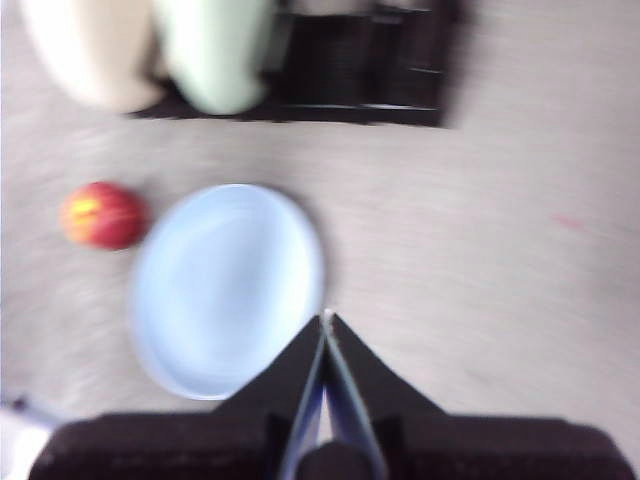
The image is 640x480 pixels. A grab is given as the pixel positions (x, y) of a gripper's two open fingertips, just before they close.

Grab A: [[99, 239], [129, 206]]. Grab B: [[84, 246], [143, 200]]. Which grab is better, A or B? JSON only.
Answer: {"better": "B", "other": "too_narrow"}

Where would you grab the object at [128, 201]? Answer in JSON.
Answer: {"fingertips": [[113, 182], [113, 255]]}

